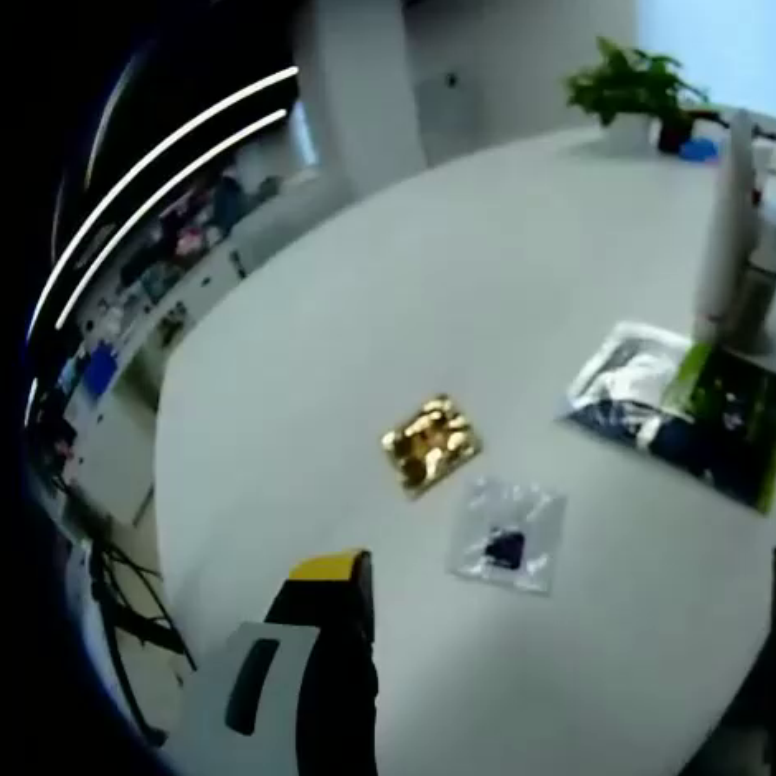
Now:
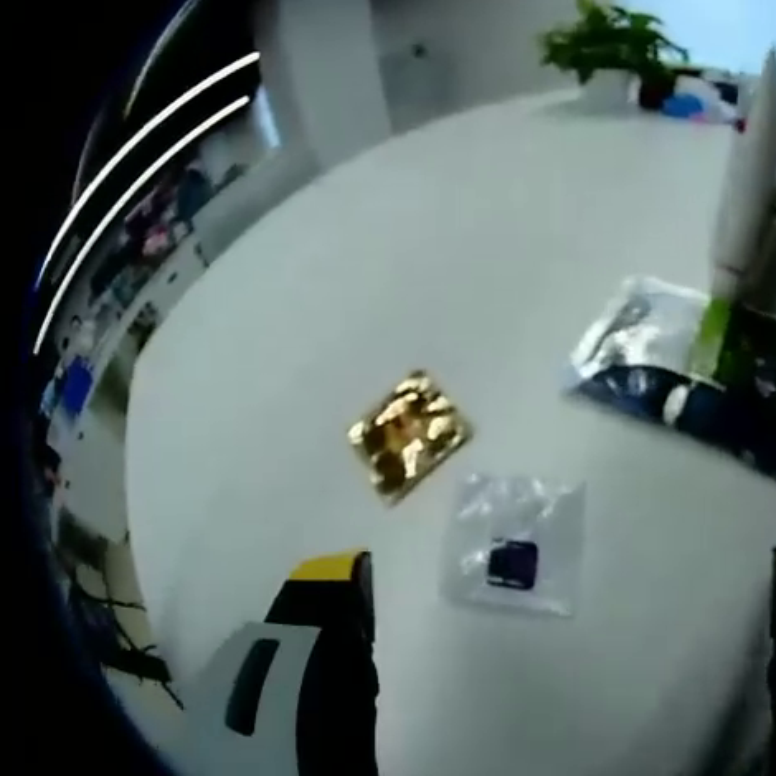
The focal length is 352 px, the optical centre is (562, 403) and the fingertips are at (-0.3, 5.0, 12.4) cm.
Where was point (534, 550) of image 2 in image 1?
[521, 539]
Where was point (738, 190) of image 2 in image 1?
[712, 248]
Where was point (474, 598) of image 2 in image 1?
[472, 573]
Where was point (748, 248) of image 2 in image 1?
[724, 298]
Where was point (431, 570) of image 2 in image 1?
[440, 551]
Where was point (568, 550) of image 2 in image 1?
[550, 541]
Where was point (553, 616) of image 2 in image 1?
[536, 593]
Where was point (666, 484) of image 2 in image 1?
[636, 498]
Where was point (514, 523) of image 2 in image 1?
[509, 519]
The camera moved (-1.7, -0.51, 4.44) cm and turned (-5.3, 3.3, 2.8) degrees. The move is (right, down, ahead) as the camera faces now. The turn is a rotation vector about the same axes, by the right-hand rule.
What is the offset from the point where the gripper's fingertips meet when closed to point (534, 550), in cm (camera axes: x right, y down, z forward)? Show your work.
In image 1: (521, 539)
Lens distortion: small
Corrected for the turn = (521, 539) rotated by (5.3, -3.3, -2.8) degrees = (508, 506)
Disparity in y = 506 − 550 = -44 px
Pixels from centre = 506 − 403 = 103 px
Depth = (focal length × move down − pixels from centre × move ahead) ÷ disparity = (352 × (-0.51) − 103 × 4.44) ÷ (-44) = (-179.52 − 457.32) ÷ (-44) = -636.84 ÷ (-44) = 14.5 cm
Right of the camera ≈ -1.3 cm
Down from the camera ≈ 6.5 cm
From the fingertips = (right, down, depth) − fingertips = (-1.3, 6.5, 14.5) − (-0.3, 5.0, 12.4) = (-1.0, 1.5, 2.1) cm
Between the fingers? no
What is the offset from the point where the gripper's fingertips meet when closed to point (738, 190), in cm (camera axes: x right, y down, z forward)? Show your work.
In image 1: (712, 248)
Lens distortion: too large to triangulate
Estimated depth ≈ 15.8 cm
Right of the camera ≈ 10.2 cm
Down from the camera ≈ -12.4 cm
From the fingertips = (right, down, depth) − fingertips = (10.2, -12.4, 15.8) − (-0.3, 5.0, 12.4) = (10.5, -17.4, 3.4) cm
Between the fingers? no
